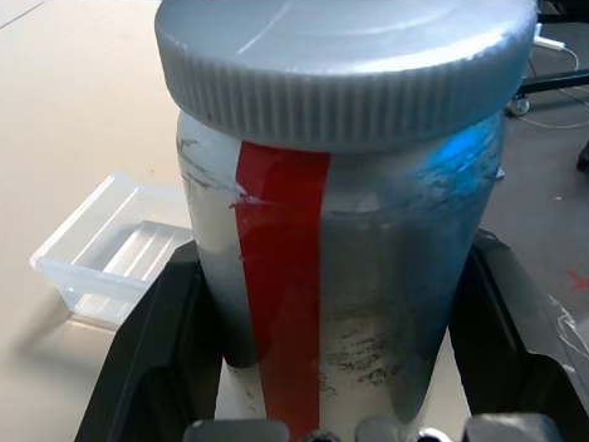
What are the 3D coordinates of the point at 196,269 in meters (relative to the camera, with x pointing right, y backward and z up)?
(-0.021, -0.109, -0.011)

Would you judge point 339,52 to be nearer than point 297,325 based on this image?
Yes

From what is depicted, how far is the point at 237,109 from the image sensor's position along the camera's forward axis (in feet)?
0.227

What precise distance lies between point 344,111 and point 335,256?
0.025m

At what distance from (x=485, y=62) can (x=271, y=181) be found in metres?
0.034

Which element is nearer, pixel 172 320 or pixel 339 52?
pixel 339 52

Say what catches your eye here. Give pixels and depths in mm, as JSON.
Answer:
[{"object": "bottle", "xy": [377, 260], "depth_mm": 82}, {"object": "cap", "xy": [352, 40], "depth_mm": 69}]

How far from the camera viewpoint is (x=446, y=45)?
66 mm

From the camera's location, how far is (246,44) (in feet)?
0.229

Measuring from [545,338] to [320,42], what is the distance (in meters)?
0.063

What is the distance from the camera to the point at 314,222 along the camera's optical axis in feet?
0.252

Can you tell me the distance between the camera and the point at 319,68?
0.064 meters

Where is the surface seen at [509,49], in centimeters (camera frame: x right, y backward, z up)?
(2.9, -6.7, 2.3)

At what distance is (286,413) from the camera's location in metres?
0.111

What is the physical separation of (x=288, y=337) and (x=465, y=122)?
0.051m

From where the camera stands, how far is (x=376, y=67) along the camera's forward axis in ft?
0.208

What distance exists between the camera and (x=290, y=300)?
0.291 ft
